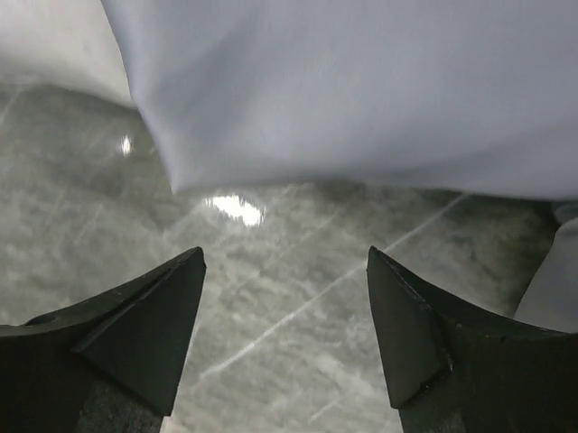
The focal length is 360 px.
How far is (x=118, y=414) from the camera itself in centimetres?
8.3

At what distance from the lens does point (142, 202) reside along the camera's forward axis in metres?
0.265

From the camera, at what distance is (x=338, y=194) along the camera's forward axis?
242 millimetres

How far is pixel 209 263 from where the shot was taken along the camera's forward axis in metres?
0.266

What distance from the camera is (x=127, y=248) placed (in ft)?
0.899

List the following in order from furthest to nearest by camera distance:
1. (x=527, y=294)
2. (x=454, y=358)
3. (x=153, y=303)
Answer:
(x=527, y=294) > (x=153, y=303) > (x=454, y=358)

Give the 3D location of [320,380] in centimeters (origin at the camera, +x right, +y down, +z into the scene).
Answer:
(1.8, 12.7, 27.0)

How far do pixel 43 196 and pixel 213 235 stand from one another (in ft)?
0.467

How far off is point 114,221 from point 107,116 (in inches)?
3.07

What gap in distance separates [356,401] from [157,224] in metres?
0.203

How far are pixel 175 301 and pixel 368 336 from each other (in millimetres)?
178

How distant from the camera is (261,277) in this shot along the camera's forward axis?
10.30 inches

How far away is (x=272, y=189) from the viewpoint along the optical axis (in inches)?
9.75

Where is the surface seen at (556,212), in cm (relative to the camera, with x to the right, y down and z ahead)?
(16.3, -0.1, 21.9)

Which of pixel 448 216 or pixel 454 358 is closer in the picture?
pixel 454 358

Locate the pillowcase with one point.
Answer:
(361, 90)

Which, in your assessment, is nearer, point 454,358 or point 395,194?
point 454,358

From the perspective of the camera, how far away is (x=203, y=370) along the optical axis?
285mm
